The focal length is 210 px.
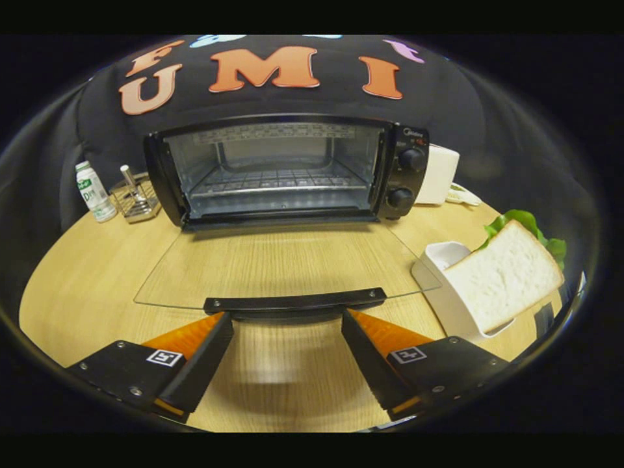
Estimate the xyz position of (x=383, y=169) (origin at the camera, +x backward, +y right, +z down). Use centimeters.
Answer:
(-26.1, 9.6, -9.7)

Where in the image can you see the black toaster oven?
(288, 170)

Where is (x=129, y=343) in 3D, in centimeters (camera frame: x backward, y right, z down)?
(-6.2, -9.0, 6.4)

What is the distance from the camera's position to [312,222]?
0.294m

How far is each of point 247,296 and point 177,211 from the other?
0.170 metres

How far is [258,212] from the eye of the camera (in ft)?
0.942

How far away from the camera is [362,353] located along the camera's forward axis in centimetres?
10.4

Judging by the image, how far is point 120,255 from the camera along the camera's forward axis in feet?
0.845

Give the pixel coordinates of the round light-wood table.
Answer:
[80, 292]

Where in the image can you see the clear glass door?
(281, 264)

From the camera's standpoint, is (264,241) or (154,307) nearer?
(154,307)

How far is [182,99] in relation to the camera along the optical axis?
0.479 metres

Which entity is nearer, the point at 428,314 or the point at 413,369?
the point at 413,369

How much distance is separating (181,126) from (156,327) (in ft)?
0.896

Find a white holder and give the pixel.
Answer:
(440, 260)

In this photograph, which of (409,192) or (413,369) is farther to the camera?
(409,192)

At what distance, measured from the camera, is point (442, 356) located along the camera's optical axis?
6.8 centimetres

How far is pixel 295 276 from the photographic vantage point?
0.773ft

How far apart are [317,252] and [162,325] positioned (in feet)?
0.702

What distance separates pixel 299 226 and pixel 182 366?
0.265 metres

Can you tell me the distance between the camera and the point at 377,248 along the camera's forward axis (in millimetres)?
278
